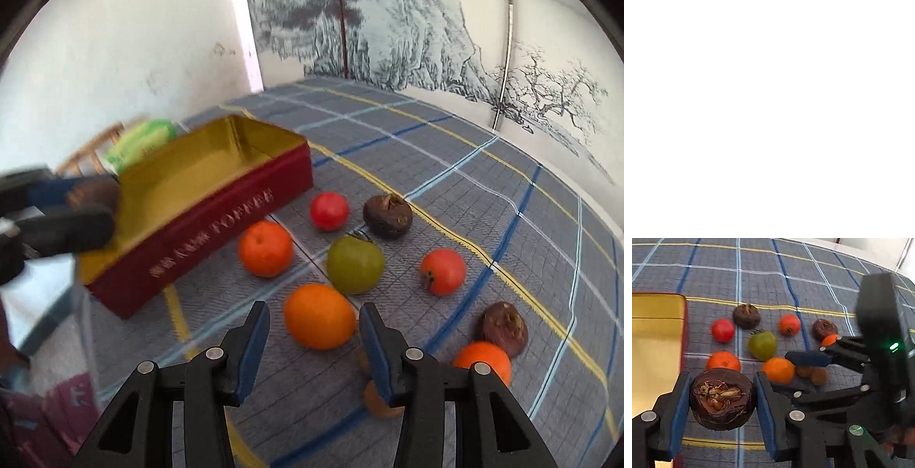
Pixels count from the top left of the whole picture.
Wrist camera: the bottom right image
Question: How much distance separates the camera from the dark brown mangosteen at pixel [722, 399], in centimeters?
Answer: 10 centimeters

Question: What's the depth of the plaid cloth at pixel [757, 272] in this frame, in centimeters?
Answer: 40 centimeters

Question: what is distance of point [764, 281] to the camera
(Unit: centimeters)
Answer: 38 centimeters

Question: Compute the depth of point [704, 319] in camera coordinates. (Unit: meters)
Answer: 0.29 meters

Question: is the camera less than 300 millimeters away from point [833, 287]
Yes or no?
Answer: no

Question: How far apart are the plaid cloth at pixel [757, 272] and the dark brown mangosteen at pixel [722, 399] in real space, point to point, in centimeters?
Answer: 36 centimeters

